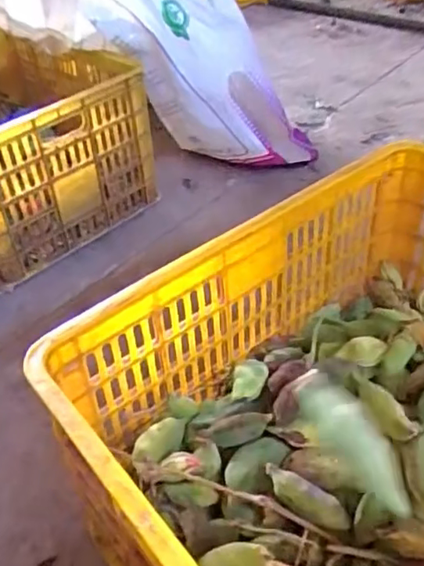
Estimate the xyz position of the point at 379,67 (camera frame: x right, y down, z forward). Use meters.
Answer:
(0.521, -0.671, 1.788)

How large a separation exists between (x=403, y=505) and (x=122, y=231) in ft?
2.997

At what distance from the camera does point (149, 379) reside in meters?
0.677

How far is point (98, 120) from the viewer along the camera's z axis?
105.8 cm

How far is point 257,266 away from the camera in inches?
27.94

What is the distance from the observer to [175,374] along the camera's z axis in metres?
0.701

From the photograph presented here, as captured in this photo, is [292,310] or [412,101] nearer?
[292,310]

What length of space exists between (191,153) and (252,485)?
96.3 cm

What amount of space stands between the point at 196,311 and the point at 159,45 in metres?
0.643

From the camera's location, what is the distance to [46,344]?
0.552 m

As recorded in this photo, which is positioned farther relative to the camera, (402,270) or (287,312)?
(402,270)

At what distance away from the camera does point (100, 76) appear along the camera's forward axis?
123.6 centimetres

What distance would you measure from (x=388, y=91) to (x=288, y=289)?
1049mm

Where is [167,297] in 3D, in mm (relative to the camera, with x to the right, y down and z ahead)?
(-48, 15, 631)

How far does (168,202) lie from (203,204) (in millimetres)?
77

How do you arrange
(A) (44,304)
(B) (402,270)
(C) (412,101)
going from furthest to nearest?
(C) (412,101), (A) (44,304), (B) (402,270)

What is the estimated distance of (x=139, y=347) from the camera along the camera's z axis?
0.646m

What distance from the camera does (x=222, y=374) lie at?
740 mm

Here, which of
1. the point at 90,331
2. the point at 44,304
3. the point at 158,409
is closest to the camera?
the point at 90,331

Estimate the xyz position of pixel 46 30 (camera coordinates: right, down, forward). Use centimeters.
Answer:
(-28.6, -43.6, 96.9)

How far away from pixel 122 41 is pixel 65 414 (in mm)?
825

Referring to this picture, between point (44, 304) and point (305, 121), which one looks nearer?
point (44, 304)

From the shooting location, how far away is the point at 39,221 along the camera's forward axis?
1.077m
